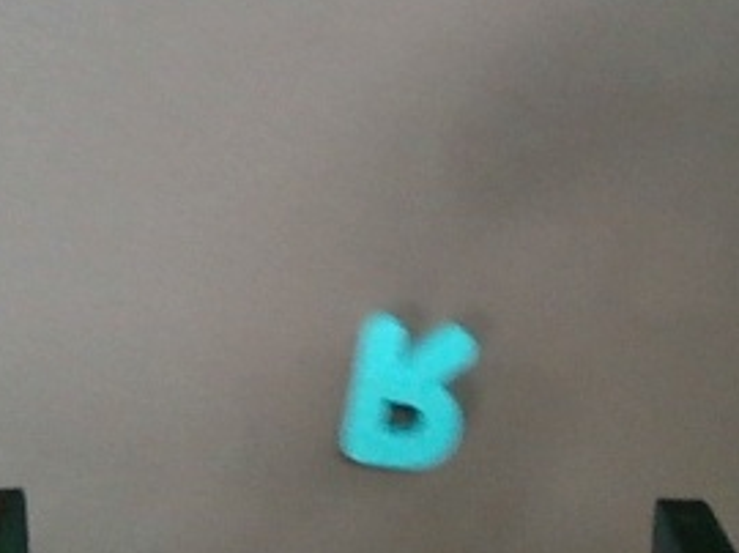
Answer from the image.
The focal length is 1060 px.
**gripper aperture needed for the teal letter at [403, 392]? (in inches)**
1.0

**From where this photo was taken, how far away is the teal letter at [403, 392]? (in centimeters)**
24.0

